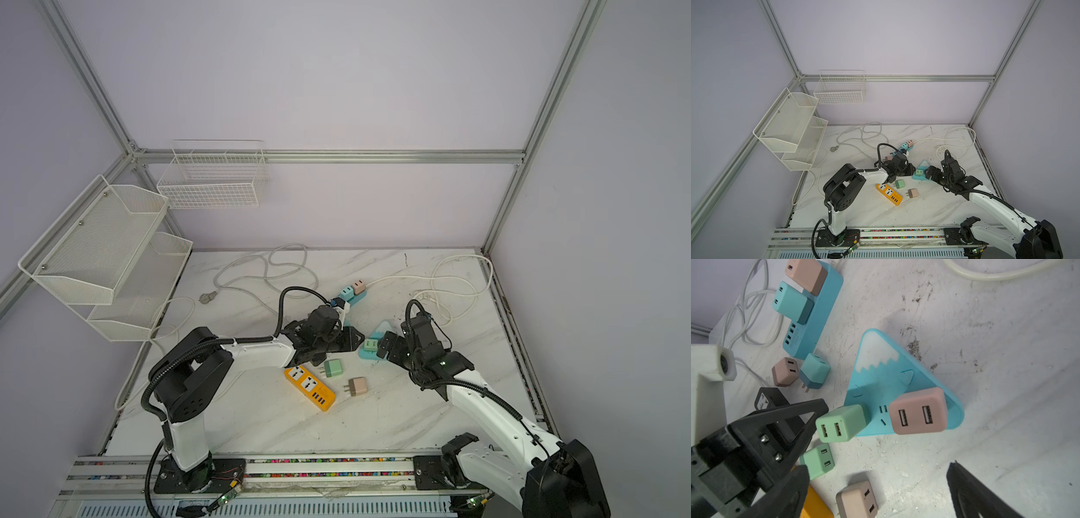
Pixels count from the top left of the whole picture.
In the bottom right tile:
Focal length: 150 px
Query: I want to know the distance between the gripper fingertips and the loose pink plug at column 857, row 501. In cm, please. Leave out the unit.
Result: 13.1
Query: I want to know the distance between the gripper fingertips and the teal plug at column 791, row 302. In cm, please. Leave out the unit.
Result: 24.7
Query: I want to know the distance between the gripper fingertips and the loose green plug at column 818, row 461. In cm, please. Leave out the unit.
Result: 16.8
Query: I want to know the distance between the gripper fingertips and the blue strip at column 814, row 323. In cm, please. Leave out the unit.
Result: 25.3
